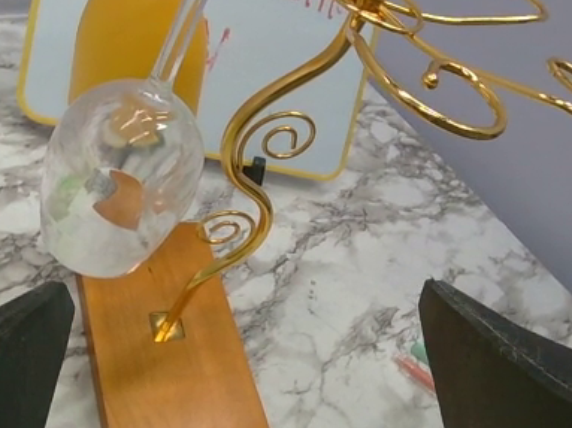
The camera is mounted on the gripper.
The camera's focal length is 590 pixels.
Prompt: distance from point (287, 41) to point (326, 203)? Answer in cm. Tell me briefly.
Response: Roughly 18.8 cm.

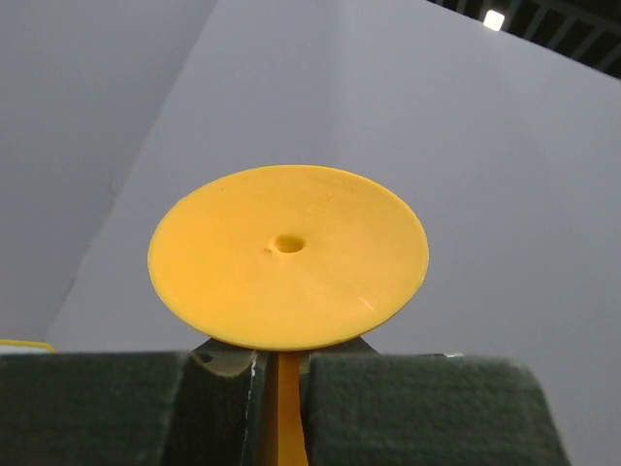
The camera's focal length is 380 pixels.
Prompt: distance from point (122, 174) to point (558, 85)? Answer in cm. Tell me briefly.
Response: Roughly 74.6 cm.

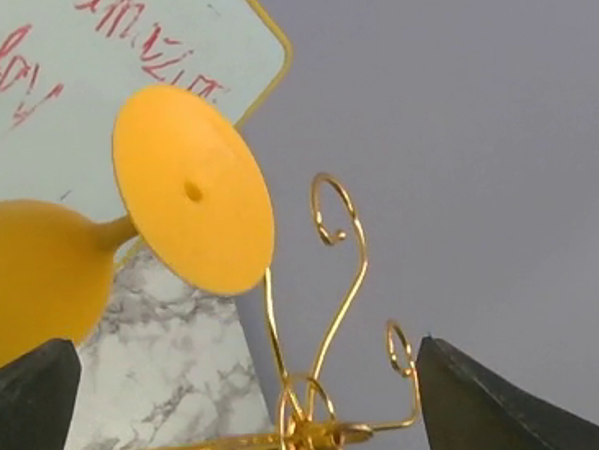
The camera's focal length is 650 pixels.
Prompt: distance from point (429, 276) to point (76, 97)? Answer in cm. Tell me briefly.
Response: Roughly 49.8 cm.

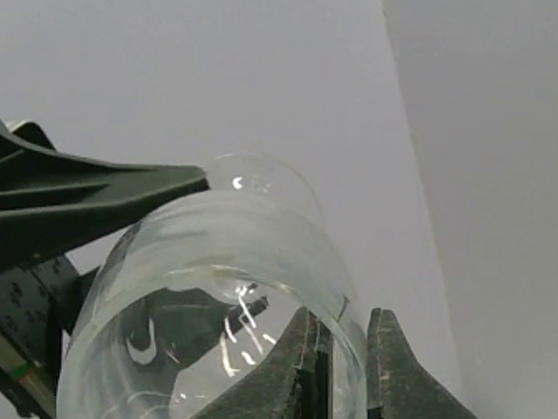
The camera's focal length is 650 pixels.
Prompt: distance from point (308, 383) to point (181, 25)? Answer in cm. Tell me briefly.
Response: Roughly 60.2 cm.

